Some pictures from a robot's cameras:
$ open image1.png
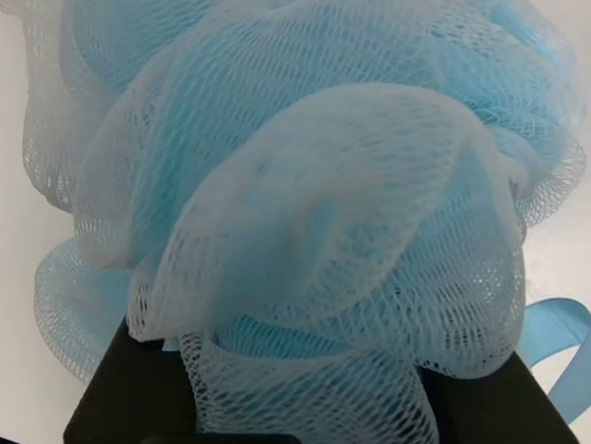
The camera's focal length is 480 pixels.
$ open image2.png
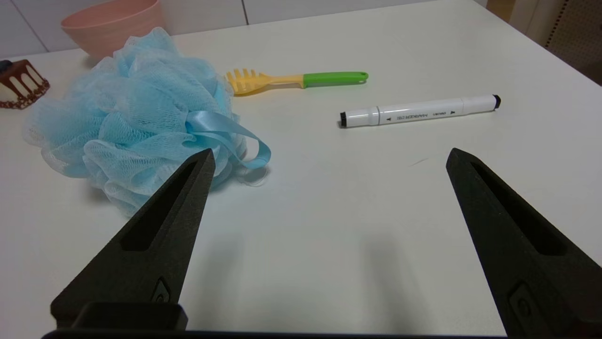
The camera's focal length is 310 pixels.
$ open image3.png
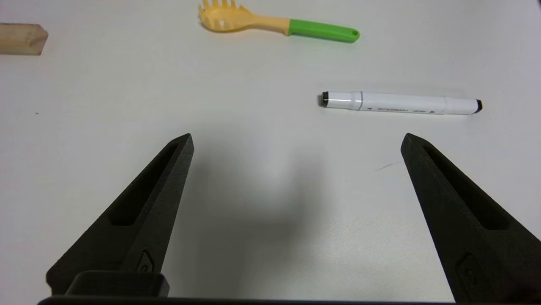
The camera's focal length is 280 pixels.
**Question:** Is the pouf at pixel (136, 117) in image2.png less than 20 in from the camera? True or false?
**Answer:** true

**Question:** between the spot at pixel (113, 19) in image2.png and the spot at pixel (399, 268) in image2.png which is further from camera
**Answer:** It would be the spot at pixel (113, 19) in image2.png.

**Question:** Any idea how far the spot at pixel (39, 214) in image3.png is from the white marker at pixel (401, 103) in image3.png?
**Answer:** About 13.4 in apart.

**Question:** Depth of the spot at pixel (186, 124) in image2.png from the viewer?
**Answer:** 8.6 in, roughly.

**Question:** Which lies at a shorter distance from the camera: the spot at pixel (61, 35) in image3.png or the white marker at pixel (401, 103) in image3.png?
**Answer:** The white marker at pixel (401, 103) in image3.png is in front.

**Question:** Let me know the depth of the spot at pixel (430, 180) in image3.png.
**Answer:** That's 3.7 in.

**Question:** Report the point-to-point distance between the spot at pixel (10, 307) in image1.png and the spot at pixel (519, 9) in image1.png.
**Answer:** About 8.7 in.

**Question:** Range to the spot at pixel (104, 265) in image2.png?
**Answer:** That's 2.7 in.

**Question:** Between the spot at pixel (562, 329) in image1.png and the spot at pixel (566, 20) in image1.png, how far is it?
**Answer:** Just about 4.6 in.

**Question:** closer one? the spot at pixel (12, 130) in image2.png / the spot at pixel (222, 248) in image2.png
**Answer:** Going with the spot at pixel (222, 248) in image2.png.

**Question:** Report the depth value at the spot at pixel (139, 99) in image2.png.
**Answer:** Roughly 7.9 in.

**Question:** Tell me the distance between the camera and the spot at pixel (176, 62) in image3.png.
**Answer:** Approximately 11.5 in.

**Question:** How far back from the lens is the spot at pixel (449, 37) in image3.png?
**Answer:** Its depth is about 12.2 in.

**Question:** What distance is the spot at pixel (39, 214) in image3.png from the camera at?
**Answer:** The camera is 9.1 in from the spot at pixel (39, 214) in image3.png.

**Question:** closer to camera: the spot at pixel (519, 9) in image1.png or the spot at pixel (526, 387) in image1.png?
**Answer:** It's the spot at pixel (526, 387) in image1.png.

